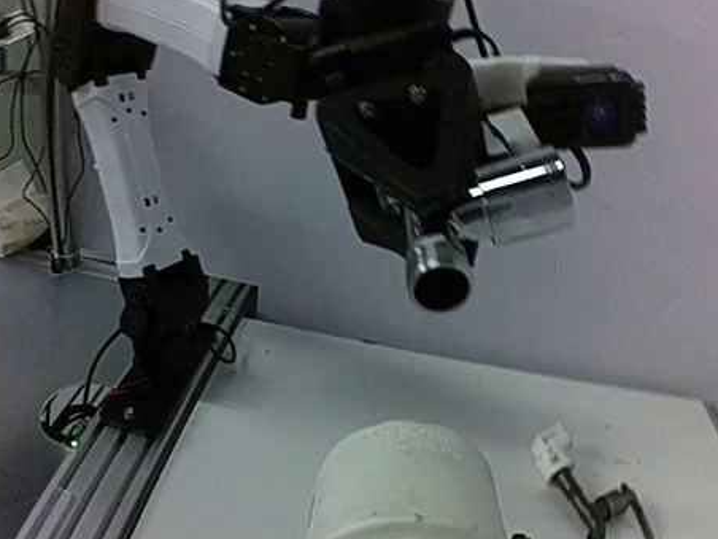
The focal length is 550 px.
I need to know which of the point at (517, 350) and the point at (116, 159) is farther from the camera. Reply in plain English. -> The point at (517, 350) is deeper.
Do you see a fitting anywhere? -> Yes
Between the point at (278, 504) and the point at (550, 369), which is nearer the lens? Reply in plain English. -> It's the point at (278, 504).
